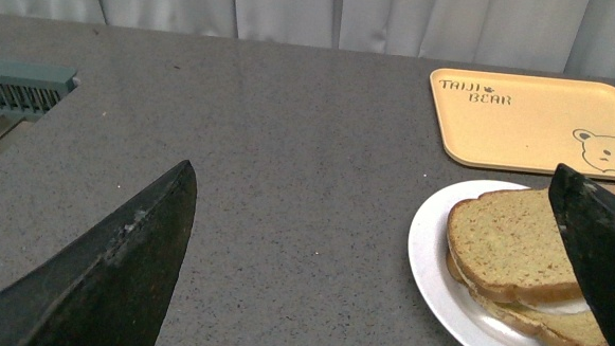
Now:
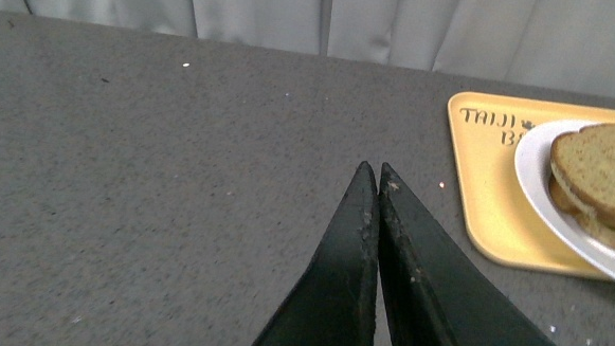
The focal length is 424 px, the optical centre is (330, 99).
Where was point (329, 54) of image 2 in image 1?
[340, 47]
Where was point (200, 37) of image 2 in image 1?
[240, 38]
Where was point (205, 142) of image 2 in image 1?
[258, 104]
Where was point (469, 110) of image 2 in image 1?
[446, 81]
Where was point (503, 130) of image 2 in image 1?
[470, 93]
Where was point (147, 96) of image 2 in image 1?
[210, 77]
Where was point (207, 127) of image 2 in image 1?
[258, 95]
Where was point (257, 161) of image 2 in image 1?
[297, 114]
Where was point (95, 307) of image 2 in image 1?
[208, 190]
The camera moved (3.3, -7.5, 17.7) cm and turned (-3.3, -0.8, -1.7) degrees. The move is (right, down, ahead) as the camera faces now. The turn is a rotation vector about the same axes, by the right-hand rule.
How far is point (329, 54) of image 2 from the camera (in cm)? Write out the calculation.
Same point in image 1: (340, 47)
Lens distortion: small
Corrected for the turn = (340, 47) rotated by (3.3, 0.8, 1.7) degrees = (348, 22)
Parallax in y = 22 - 54 = -32 px
Pixels from centre = 22 - 99 = -77 px
Depth = (focal length * move down - pixels from centre * move ahead) / parallax = (424 * (-7.5) - (-77) * 17.7) / (-32) = (-3180 - (-1362.9)) / (-32) = -1817.1 / (-32) = 56.8 cm
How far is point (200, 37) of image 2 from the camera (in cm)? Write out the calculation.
Same point in image 1: (240, 38)
Lens distortion: small
Corrected for the turn = (240, 38) rotated by (3.3, 0.8, 1.7) degrees = (248, 10)
Parallax in x = 248 - 200 = 48 px
Pixels from centre = 248 - 330 = -82 px
Depth = (focal length * move right - pixels from centre * move ahead) / parallax = (424 * 3.3 - (-82) * 17.7) / 48 = (1399.2 - (-1451.4)) / 48 = 2850.6 / 48 = 59.4 cm
